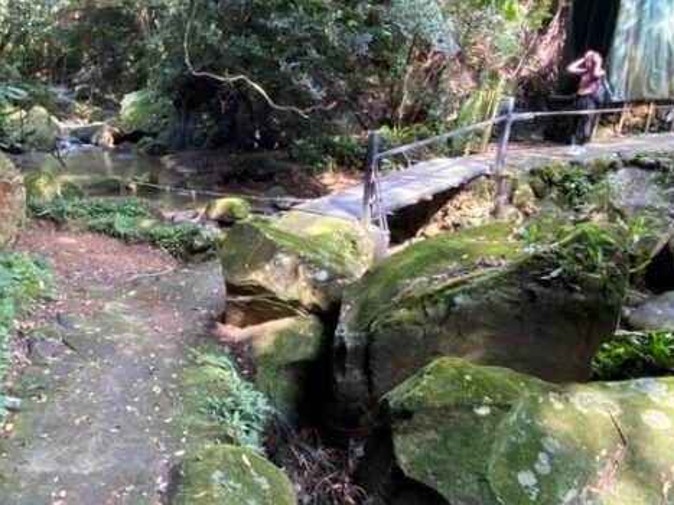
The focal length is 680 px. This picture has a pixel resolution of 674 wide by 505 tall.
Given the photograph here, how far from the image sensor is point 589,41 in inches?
566

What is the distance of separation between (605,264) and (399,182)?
536 cm

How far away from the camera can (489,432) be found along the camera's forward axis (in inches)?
173

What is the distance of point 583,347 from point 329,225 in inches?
125

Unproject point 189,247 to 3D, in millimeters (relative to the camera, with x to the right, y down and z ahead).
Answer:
(-2266, -72, 10021)

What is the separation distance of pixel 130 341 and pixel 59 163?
982 centimetres

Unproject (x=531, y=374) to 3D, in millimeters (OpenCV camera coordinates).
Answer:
(1343, 903, 5383)

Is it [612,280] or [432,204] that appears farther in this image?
[432,204]

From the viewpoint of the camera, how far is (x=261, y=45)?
12.4 m

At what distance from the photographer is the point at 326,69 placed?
500 inches

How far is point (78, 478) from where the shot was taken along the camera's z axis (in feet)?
12.6

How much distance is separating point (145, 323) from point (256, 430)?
2160mm

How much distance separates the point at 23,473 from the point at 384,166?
943 centimetres

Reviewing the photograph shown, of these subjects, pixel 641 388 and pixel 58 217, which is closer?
pixel 641 388

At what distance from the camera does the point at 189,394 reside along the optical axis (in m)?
5.18

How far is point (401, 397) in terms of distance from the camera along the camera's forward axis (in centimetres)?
460

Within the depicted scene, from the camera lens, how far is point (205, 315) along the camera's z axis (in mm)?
7115

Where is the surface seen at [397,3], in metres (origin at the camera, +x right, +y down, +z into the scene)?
(0.89, -4.25, 12.30)

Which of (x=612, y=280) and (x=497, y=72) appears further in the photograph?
(x=497, y=72)

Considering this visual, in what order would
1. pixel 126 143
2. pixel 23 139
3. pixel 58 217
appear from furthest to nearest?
pixel 126 143 > pixel 23 139 > pixel 58 217

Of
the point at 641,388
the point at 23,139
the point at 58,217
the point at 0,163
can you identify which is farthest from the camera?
the point at 23,139

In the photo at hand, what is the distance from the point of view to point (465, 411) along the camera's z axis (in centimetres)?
446

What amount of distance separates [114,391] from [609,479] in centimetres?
332
